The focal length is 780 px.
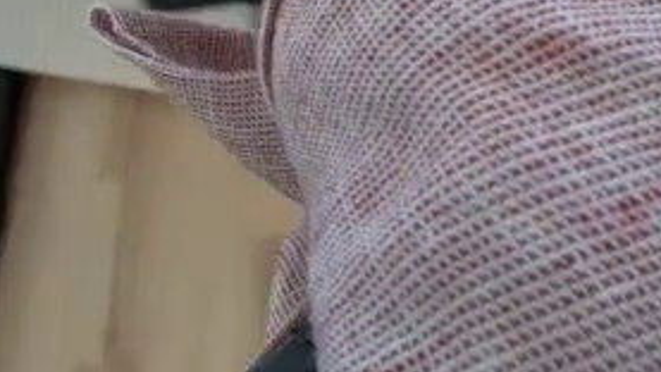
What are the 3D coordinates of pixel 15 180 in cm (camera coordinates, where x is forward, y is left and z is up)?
(60.0, 22.2, 0.6)

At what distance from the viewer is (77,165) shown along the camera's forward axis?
1.907 ft

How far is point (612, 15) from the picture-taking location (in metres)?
0.067

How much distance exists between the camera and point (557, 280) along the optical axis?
6.0cm

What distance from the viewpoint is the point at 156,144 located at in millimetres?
558

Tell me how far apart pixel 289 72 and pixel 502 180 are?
3.1cm

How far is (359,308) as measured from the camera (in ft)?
0.229

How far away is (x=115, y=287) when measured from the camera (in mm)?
530

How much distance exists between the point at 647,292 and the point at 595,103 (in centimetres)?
1.7

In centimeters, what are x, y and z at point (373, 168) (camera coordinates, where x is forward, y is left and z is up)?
(7.5, -0.4, 0.2)

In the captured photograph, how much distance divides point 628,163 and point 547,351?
0.017 meters

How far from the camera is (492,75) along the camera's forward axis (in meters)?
0.067

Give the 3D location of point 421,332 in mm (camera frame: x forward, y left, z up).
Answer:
(65, -8, -12)

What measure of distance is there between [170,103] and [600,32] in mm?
519

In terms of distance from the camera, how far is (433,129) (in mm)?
70

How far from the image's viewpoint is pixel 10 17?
47.2 centimetres
